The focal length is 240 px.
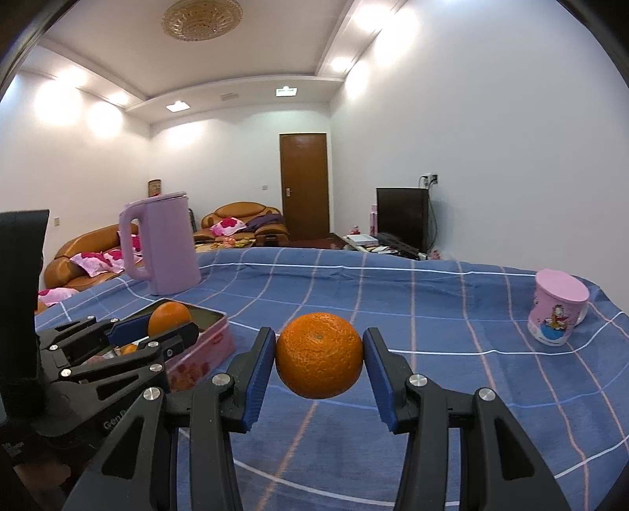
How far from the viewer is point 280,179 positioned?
416.5 centimetres

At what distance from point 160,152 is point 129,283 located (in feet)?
15.10

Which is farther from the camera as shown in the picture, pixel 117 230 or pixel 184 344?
pixel 117 230

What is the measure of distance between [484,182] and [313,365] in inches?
55.09

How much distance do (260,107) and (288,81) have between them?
1014 millimetres

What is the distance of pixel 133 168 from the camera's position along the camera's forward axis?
3006 millimetres

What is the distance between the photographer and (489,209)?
1030 millimetres

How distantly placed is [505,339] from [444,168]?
146.7 cm

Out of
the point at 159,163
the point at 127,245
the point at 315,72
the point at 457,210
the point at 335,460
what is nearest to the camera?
the point at 335,460

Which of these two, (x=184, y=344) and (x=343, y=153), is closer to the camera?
(x=184, y=344)

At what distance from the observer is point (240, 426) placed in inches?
2.41

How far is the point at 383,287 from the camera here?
1.294 feet

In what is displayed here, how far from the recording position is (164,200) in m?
0.41

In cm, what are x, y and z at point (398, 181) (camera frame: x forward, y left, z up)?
(200.9, -74.4, 80.7)

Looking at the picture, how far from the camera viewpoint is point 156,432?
4.6cm

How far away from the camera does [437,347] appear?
26.2 centimetres

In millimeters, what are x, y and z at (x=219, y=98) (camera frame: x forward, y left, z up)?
(3112, 1666, 2954)
